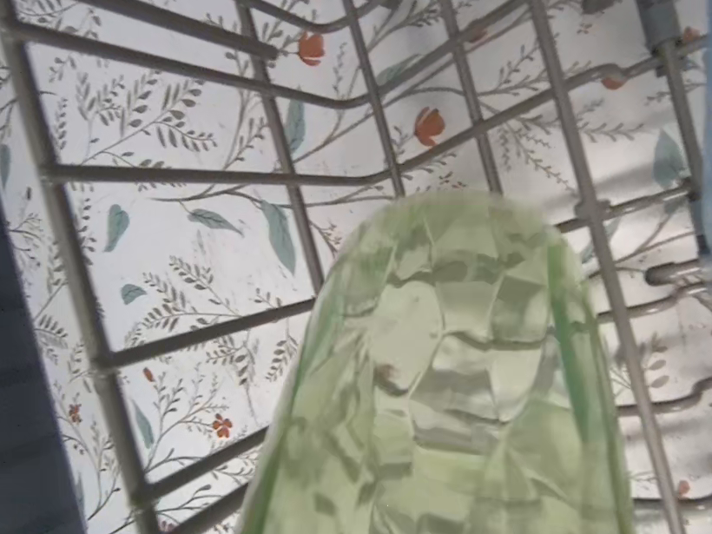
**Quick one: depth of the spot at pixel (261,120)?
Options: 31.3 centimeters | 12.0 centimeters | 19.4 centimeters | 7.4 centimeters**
31.3 centimeters

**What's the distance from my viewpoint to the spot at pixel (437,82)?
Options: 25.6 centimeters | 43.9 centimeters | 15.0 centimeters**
25.6 centimeters

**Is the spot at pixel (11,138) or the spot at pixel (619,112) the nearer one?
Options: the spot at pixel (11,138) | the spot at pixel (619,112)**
the spot at pixel (619,112)

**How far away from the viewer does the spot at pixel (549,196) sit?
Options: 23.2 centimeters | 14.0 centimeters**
23.2 centimeters

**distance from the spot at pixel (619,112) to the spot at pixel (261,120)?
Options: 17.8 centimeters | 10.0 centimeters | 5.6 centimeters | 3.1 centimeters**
17.8 centimeters

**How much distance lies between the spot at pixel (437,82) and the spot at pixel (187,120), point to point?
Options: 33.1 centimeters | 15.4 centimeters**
15.4 centimeters

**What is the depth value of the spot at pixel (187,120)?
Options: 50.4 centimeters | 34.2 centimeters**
34.2 centimeters

